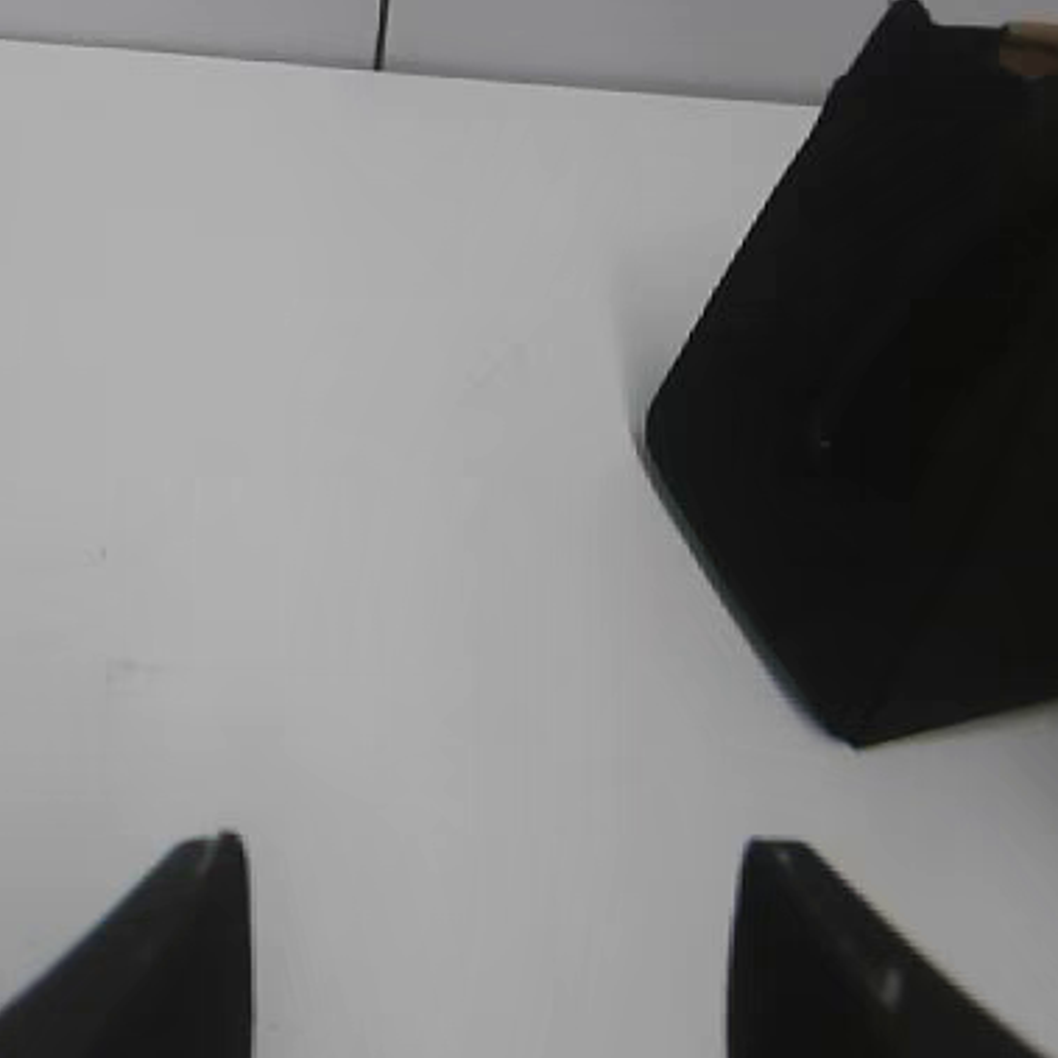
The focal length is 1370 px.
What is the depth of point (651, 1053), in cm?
36.8
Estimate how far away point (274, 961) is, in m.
0.374
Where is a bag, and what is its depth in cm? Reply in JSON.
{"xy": [1000, 428], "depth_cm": 36.0}
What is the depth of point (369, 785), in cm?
41.5
